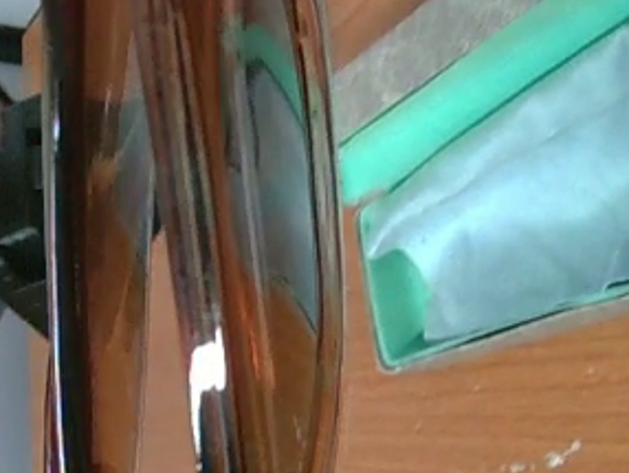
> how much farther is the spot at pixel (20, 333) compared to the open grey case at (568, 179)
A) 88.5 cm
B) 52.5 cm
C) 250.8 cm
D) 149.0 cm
B) 52.5 cm
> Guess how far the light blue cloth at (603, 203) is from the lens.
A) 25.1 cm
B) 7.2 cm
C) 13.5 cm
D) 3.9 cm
A) 25.1 cm
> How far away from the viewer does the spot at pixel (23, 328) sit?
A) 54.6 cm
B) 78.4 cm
B) 78.4 cm
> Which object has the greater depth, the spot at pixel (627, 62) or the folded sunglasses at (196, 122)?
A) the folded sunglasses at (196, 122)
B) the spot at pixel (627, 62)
B) the spot at pixel (627, 62)
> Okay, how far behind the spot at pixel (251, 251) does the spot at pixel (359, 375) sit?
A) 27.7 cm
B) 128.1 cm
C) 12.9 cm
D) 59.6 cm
A) 27.7 cm
